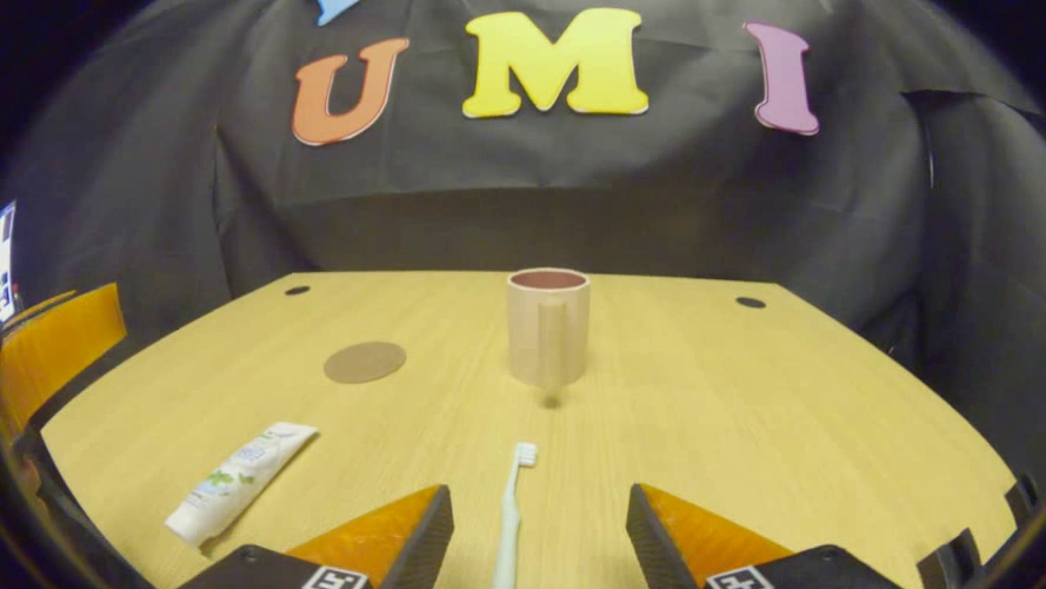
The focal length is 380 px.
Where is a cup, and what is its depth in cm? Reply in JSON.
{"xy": [544, 292], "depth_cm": 29.7}
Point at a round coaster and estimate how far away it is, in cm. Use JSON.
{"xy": [361, 363], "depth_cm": 37.0}
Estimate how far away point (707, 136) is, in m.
0.545
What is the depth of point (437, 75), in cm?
56.8
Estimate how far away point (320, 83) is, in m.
0.574
